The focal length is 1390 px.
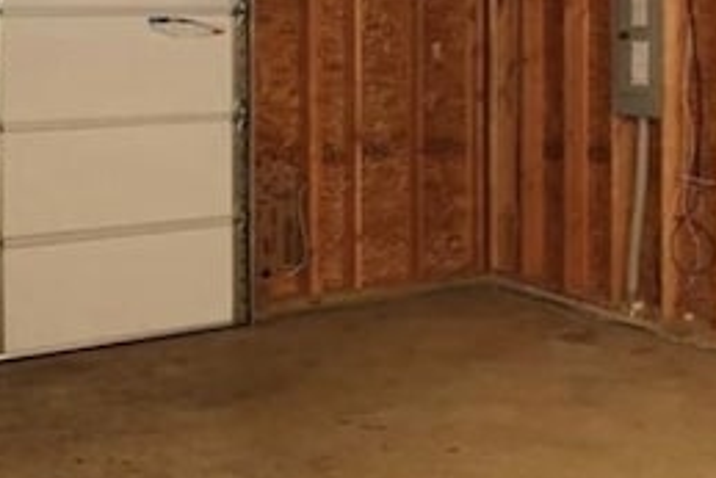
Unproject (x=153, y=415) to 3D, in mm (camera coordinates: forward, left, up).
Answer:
(5517, 773, -680)

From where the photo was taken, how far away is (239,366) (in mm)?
6271

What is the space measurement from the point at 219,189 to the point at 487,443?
2568 mm

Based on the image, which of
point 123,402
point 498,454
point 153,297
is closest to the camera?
point 498,454

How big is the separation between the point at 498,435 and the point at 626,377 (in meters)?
0.98

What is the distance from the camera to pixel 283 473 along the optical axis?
471 centimetres

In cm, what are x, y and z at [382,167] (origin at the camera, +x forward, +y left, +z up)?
(757, -14, 39)

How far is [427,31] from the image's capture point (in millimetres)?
7615

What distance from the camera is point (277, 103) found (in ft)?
23.8

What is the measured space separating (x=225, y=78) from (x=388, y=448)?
8.77ft

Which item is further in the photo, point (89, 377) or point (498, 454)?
point (89, 377)

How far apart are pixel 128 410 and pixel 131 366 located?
776 millimetres

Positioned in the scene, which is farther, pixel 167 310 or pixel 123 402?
pixel 167 310

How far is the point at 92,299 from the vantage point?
6.74 meters

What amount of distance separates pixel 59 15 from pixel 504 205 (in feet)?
8.74

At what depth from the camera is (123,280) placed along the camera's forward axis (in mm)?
6813

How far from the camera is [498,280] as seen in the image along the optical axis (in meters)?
7.87

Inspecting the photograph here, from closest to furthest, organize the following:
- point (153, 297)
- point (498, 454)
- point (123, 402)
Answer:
1. point (498, 454)
2. point (123, 402)
3. point (153, 297)

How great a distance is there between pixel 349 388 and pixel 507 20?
278cm

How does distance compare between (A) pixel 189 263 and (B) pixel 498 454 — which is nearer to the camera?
(B) pixel 498 454

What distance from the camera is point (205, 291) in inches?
277

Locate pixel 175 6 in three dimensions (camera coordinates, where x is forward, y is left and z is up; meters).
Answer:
(6.81, 0.86, 1.11)

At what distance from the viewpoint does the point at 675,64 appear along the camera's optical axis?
6.46m
